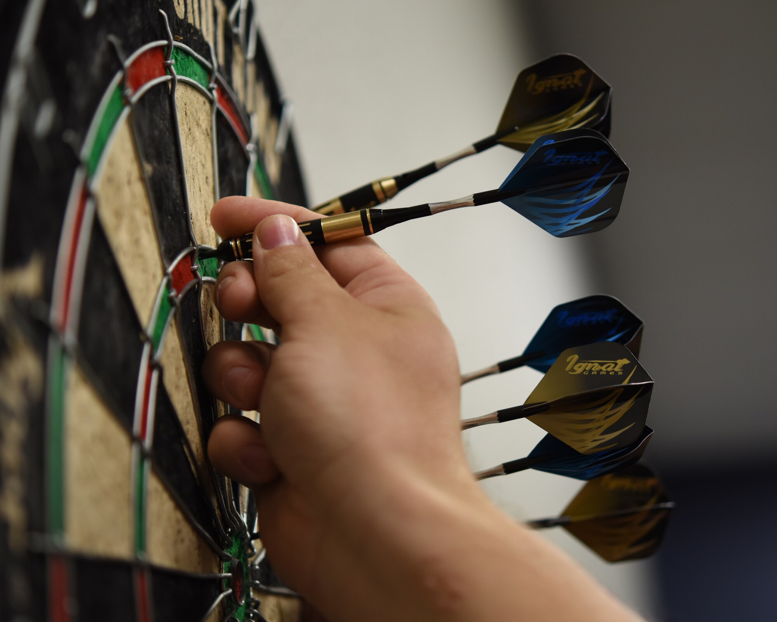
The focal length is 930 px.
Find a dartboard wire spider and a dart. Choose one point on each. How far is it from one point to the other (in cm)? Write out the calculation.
Dartboard wire spider: at (186, 203), depth ≈ 32.3 cm
Dart: at (532, 191), depth ≈ 32.6 cm
Gap across the image ≈ 12.0 cm
Depth gap = 32.6 - 32.3 = 0.3 cm
Straight-line distance = √(gap across the image² + depth gap²) = √(12.0² + 0.3²) = 12.0 cm
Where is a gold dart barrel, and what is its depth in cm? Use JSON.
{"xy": [360, 197], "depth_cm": 36.7}
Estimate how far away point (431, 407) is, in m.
0.283
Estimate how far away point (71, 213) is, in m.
0.243
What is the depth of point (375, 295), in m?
0.306
